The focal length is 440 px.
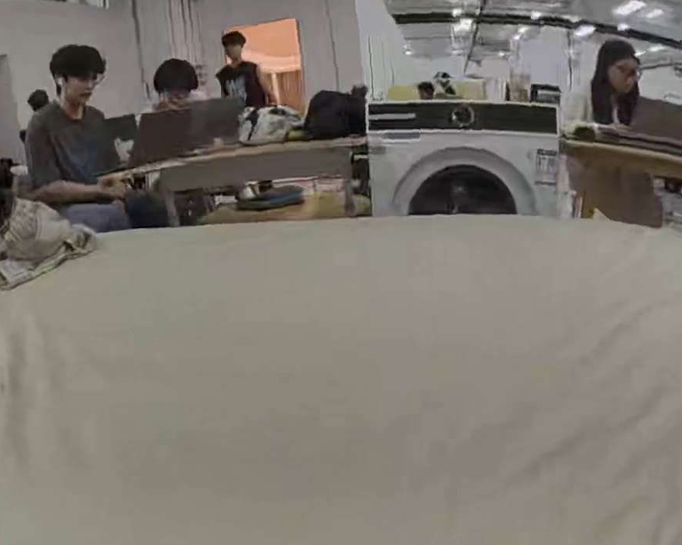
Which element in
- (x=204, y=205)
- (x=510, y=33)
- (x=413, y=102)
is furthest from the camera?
(x=510, y=33)

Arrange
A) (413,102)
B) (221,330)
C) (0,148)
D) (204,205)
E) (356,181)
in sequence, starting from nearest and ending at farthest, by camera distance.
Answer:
1. (221,330)
2. (413,102)
3. (356,181)
4. (204,205)
5. (0,148)

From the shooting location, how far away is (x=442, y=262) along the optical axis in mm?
684

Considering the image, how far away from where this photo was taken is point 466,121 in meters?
1.249

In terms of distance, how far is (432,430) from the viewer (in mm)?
312

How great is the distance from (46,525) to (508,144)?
1359 millimetres

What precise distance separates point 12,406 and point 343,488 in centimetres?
36.6

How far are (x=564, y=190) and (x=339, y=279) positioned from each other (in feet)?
3.205

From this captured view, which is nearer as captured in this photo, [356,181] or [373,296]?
[373,296]

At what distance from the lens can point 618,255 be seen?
705mm

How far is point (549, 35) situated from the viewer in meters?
6.471

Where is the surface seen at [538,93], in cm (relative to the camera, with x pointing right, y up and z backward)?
(65.0, 61.8, -132.8)

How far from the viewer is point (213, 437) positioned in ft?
1.032

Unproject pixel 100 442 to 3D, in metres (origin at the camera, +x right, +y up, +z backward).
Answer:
(-0.201, -0.135, -0.310)

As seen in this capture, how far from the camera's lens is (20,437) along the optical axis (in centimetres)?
31.3

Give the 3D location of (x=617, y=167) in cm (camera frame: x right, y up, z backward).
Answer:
(82.8, 35.3, -116.7)

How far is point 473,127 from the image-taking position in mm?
1248

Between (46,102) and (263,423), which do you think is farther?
(46,102)

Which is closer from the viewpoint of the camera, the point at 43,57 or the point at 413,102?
the point at 413,102

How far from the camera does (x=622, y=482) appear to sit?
0.784ft

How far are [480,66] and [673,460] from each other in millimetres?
7827

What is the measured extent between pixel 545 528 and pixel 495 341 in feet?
0.770

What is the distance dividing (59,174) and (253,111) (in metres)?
0.867
